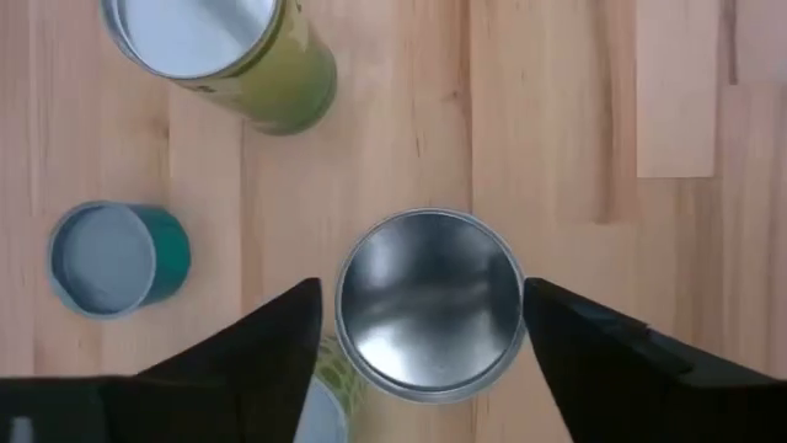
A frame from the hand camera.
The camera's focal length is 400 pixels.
Between the silvery lid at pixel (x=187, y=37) and the green-labelled can at pixel (x=118, y=257), the one closer to the gripper's fingertips is the silvery lid.
If the green-labelled can at pixel (x=118, y=257) were picked up and set down at the wider silvery-topped can at pixel (x=239, y=49), it would have traveled across the image to the right.
Considering only the image's vertical axis, the way the green-labelled can at pixel (x=118, y=257) lies from the wider silvery-topped can at pixel (x=239, y=49) is down.
